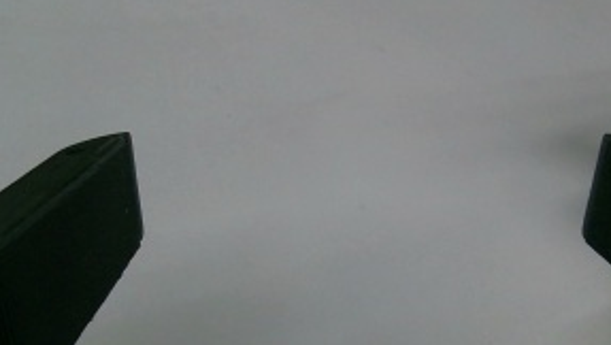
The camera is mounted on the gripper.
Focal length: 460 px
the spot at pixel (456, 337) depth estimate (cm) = 18.8
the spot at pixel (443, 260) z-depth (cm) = 21.1
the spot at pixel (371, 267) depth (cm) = 20.2
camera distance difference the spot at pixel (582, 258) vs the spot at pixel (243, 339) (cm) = 5.2
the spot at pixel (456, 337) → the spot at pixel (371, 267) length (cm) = 4.4
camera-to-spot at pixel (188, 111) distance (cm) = 24.3
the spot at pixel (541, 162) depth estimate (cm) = 26.8
